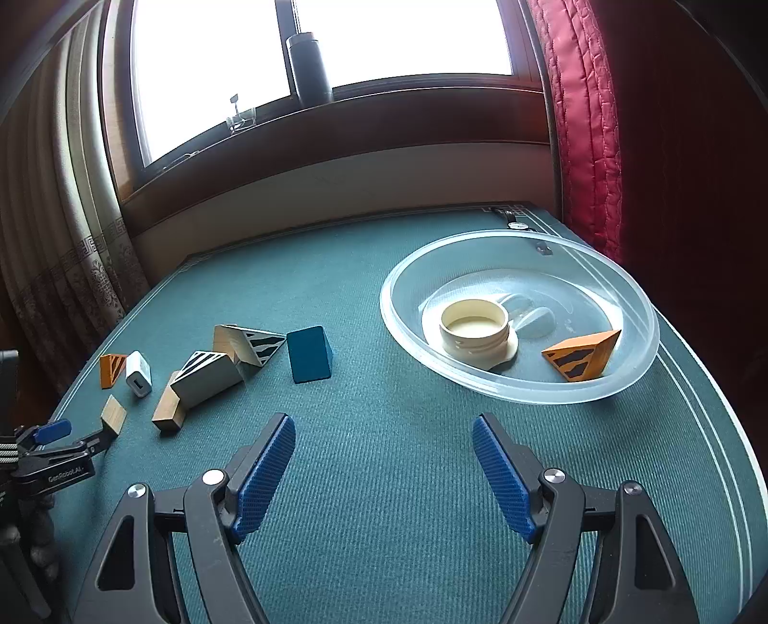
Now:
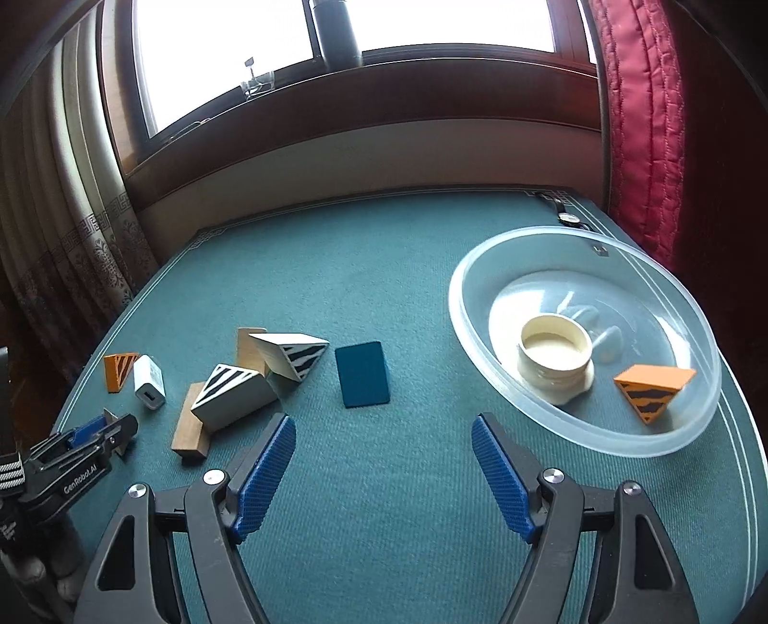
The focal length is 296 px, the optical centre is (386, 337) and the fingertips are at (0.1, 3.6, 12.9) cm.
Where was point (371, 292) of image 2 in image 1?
[328, 297]
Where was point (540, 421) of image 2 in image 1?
[459, 382]
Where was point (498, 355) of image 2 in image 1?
[427, 337]
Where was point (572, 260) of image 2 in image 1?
[513, 260]
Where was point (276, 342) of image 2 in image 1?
[240, 328]
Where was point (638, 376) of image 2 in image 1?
[565, 344]
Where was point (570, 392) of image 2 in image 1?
[492, 361]
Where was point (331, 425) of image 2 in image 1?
[282, 397]
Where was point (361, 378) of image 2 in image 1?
[307, 358]
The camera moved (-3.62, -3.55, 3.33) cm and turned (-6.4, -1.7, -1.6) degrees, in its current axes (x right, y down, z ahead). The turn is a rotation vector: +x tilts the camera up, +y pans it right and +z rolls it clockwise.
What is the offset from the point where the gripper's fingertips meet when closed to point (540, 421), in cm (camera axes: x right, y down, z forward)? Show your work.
Same point in image 1: (459, 382)
Lens distortion: too large to triangulate
Depth by eye ≈ 11.9 cm
Right of the camera ≈ 7.1 cm
Down from the camera ≈ 3.9 cm
Offset = (right, down, depth) − fingertips = (7.1, 3.9, 11.9) − (0.1, 3.6, 12.9) = (7.0, 0.3, -1.0) cm
Would closing now pinch that exact spot? no
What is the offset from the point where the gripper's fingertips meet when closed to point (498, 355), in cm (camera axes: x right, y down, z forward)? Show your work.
Same point in image 1: (427, 337)
Lens distortion: too large to triangulate
Depth by eye ≈ 18.8 cm
Right of the camera ≈ 7.6 cm
Down from the camera ≈ 1.2 cm
Offset = (right, down, depth) − fingertips = (7.6, 1.2, 18.8) − (0.1, 3.6, 12.9) = (7.5, -2.4, 5.9) cm
Would closing now pinch that exact spot? no
